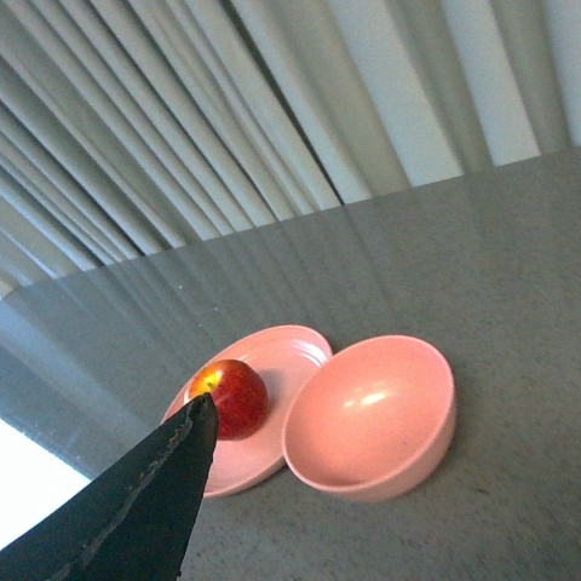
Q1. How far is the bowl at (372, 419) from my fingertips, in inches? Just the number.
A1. 12.1

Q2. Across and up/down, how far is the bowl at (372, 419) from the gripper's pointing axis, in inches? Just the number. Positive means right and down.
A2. [0.1, 8.6]

